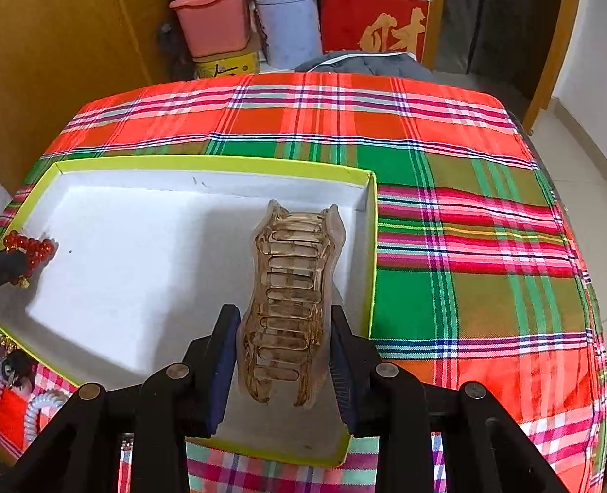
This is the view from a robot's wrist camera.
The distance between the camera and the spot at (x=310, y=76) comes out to 29.0 cm.
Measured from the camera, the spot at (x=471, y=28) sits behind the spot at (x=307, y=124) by 84.6 cm.
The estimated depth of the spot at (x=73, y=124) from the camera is 29.7 cm.
